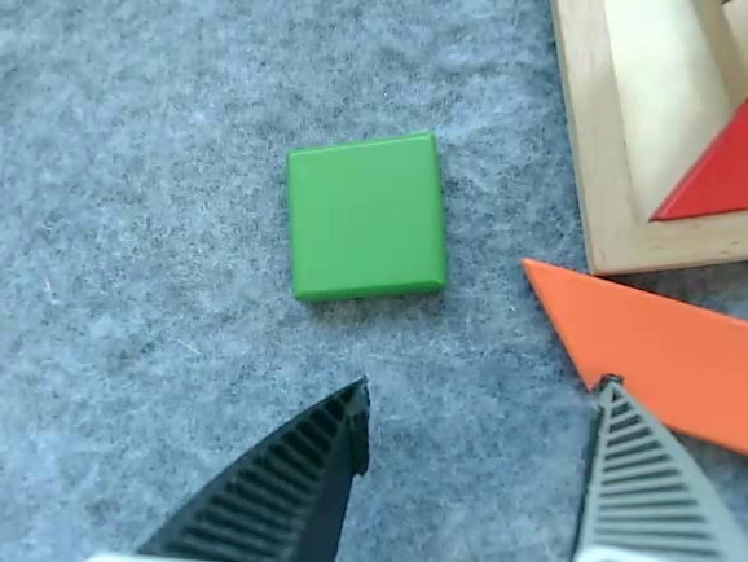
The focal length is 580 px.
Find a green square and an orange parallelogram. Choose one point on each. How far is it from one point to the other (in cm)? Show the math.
Green square: pixel (365, 215), depth ≈ 12.9 cm
Orange parallelogram: pixel (674, 361), depth ≈ 11.7 cm
Gap across the image ≈ 7.0 cm
Depth gap = 12.9 - 11.7 = 1.2 cm
Total distance = sqrt(gap across the image^2 + depth gap^2) = sqrt(7.0^2 + 1.2^2) = 7.1 cm
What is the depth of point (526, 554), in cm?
12.7
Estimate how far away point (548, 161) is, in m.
0.134
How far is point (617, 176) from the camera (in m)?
0.123
